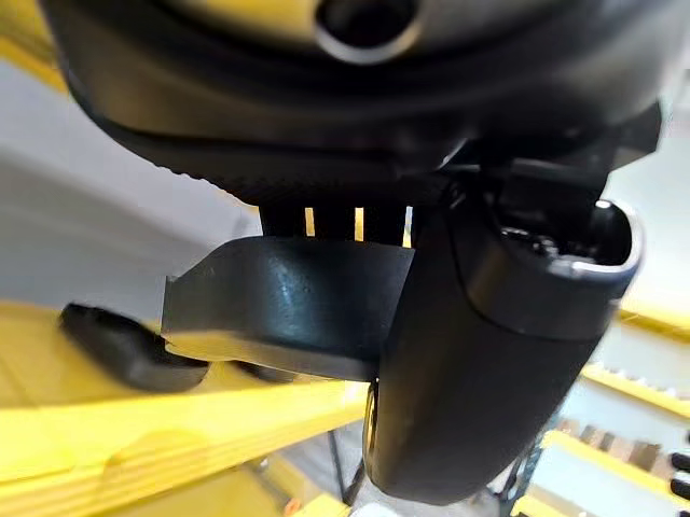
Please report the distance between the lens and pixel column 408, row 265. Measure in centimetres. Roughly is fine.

10 cm.

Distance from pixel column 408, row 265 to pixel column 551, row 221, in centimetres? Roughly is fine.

5 cm.

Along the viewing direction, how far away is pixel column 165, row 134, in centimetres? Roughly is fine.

6 cm.

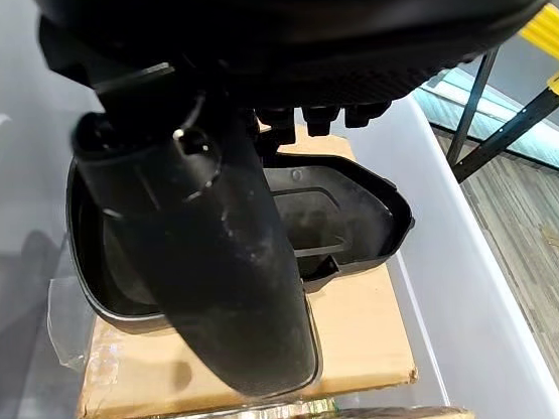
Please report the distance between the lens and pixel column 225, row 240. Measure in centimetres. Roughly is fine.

6 cm.

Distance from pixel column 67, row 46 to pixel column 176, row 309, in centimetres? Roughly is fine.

5 cm.

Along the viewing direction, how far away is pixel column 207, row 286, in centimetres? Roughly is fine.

7 cm.

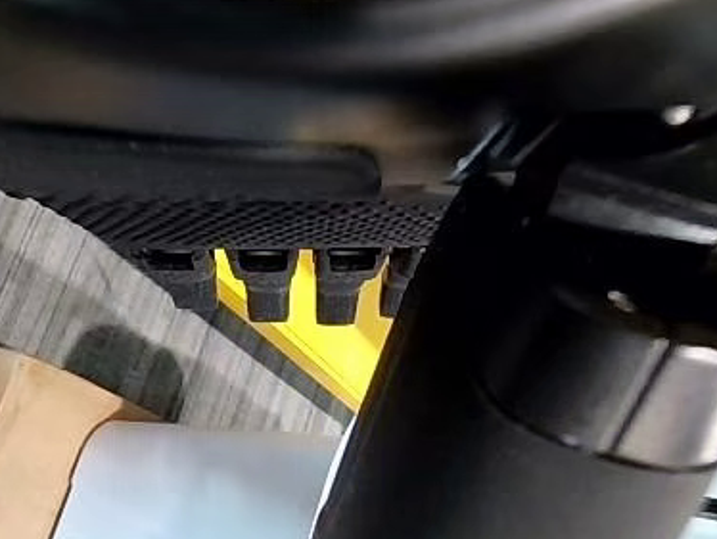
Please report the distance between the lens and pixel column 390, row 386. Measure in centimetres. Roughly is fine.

7 cm.

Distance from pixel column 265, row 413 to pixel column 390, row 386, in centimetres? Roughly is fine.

97 cm.

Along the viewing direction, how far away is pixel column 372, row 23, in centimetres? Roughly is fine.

5 cm.

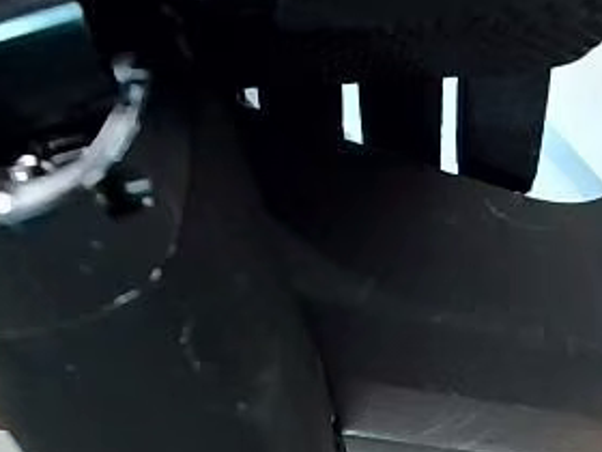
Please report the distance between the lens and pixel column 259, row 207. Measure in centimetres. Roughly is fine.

7 cm.

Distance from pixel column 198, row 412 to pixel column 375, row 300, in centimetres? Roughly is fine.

2 cm.

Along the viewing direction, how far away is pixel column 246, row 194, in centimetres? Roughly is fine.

6 cm.

